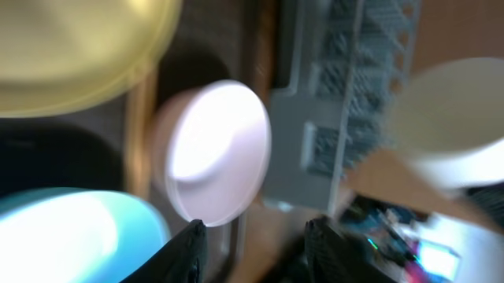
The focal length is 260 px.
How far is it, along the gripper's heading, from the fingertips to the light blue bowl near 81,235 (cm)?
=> 5.6
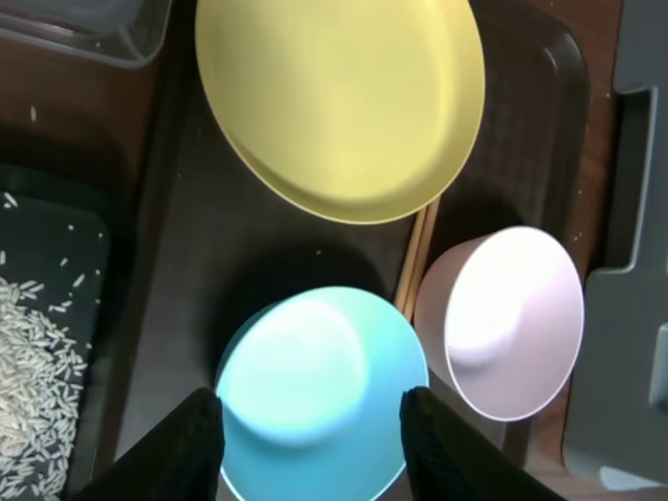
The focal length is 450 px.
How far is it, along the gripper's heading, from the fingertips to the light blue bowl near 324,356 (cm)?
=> 14.5
